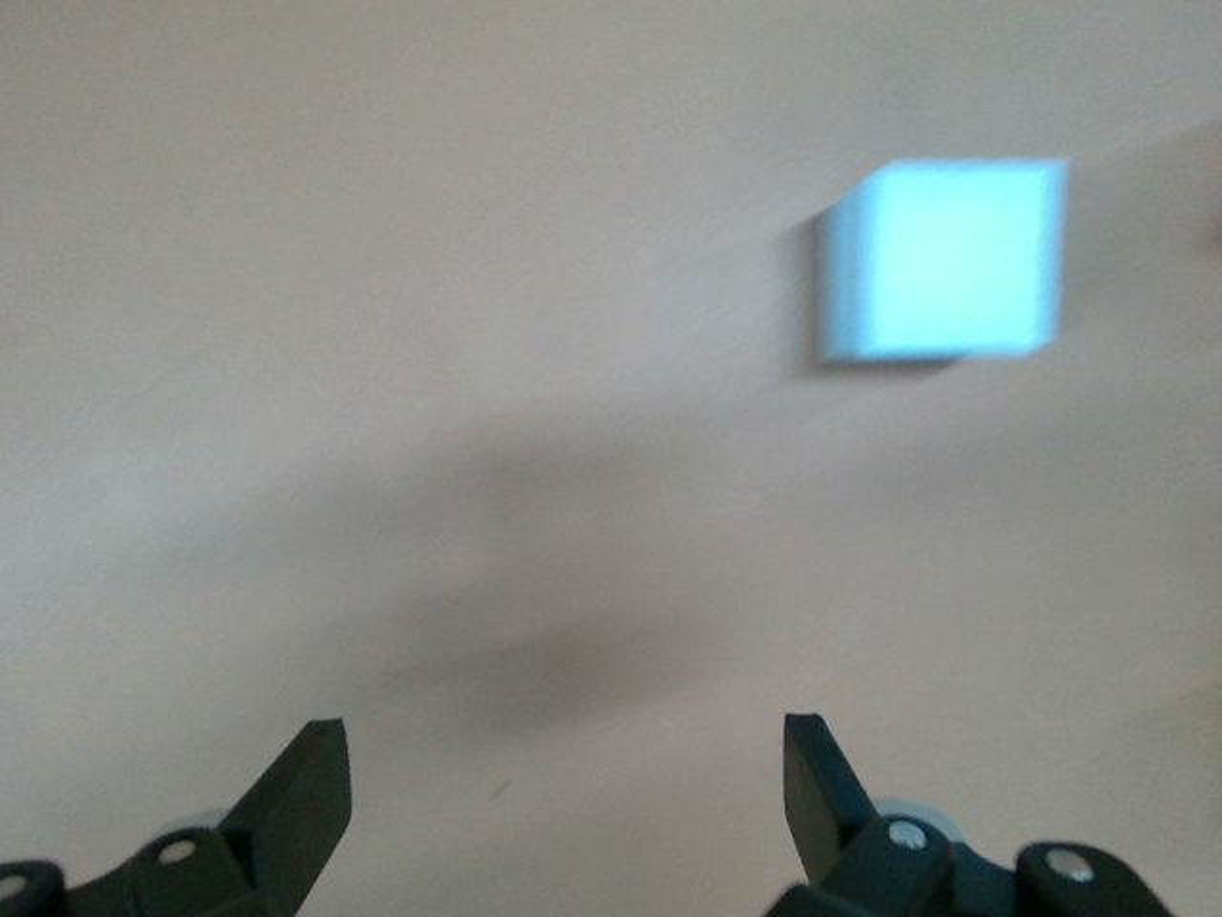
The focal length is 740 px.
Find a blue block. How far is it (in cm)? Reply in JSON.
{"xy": [944, 256], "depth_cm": 24.6}
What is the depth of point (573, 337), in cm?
30.8
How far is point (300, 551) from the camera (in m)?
0.321
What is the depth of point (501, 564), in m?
0.320
